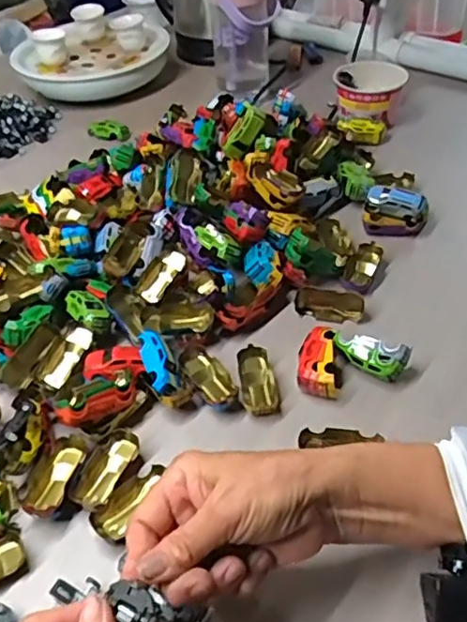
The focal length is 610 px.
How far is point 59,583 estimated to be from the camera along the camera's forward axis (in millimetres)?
398

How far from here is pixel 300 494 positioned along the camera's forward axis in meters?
0.33

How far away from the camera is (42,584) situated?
0.41 meters

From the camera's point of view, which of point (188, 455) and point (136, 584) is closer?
point (136, 584)

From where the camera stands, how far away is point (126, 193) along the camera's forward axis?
0.70 meters

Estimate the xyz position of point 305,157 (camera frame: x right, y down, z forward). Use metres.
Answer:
(0.087, -0.186, 0.732)

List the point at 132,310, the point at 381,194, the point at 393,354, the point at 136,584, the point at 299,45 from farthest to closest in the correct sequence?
the point at 299,45 > the point at 381,194 > the point at 132,310 > the point at 393,354 > the point at 136,584

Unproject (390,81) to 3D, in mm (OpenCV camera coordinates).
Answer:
(214, -313, 822)

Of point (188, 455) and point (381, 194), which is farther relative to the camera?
point (381, 194)

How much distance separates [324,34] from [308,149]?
37.1cm

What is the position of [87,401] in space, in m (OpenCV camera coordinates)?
(-0.112, 0.069, 0.469)

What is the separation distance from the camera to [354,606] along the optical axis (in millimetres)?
390

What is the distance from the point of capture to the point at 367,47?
958 mm

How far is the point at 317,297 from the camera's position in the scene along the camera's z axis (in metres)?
0.58

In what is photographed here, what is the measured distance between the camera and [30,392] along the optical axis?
49.9 cm

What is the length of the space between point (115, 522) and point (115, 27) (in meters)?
0.82

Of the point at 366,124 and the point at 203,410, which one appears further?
the point at 366,124

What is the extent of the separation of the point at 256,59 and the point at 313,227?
0.40 metres

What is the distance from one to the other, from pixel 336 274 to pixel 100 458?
284 mm

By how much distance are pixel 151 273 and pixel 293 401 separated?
19.8 cm

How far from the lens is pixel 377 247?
0.62 m

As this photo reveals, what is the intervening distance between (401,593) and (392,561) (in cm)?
2.0

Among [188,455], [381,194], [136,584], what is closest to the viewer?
[136,584]
